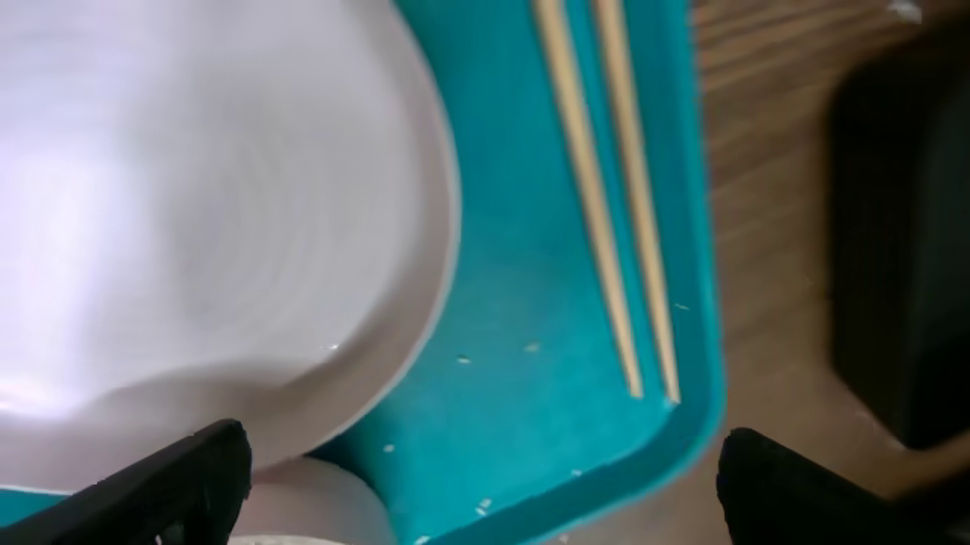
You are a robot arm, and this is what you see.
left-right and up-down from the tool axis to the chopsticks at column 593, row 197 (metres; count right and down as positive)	[0.038, -0.020]
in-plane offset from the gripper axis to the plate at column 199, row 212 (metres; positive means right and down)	[-0.085, -0.024]
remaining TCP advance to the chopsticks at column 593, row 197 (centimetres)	9.6
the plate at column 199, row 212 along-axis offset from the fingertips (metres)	0.068
